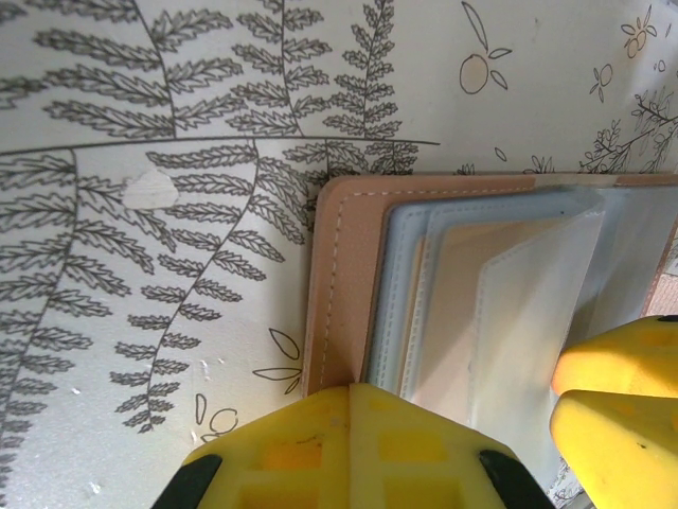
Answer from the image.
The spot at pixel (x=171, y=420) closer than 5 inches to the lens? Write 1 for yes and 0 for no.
1
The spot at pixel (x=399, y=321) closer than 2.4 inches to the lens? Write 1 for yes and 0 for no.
0
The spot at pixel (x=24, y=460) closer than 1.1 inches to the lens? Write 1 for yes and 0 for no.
0
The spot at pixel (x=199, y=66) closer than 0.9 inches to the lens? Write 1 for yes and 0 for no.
0
